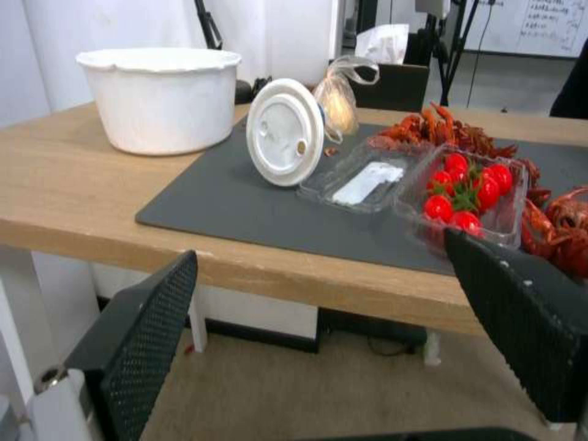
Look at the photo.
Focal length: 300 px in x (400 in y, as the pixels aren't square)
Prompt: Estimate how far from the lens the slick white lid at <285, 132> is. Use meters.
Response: 0.328

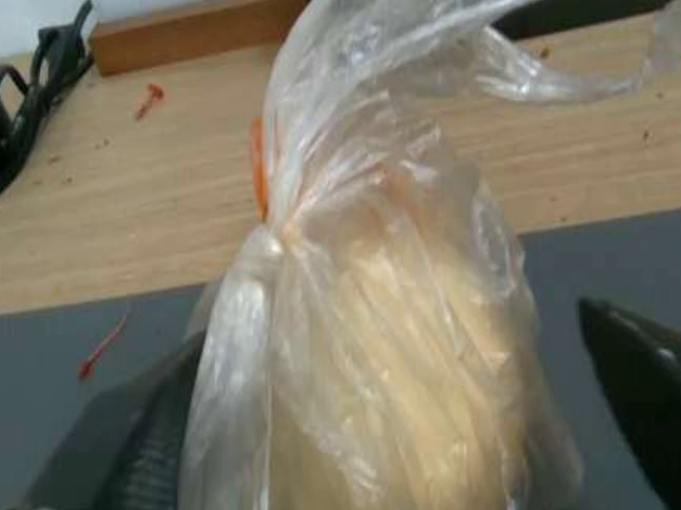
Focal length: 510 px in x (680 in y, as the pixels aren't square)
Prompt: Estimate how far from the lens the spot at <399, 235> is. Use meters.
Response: 0.103

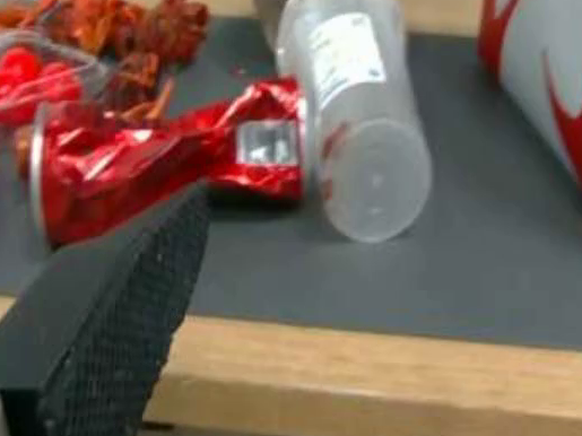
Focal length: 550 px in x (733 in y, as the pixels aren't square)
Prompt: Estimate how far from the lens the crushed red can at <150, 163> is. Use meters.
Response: 0.294

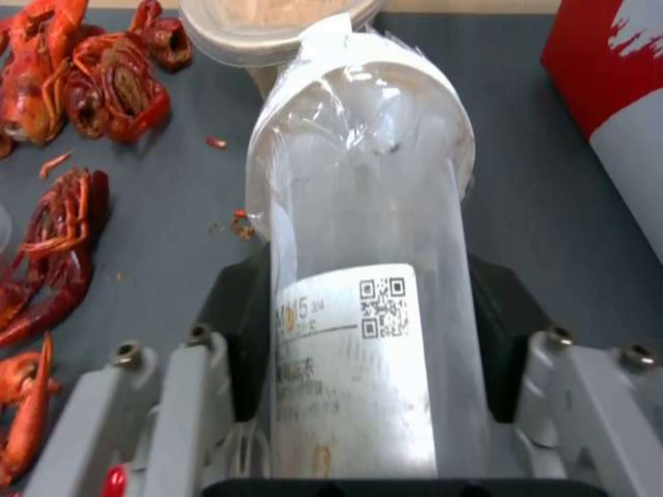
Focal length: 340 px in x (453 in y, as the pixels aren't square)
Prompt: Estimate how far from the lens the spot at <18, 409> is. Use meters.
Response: 0.138

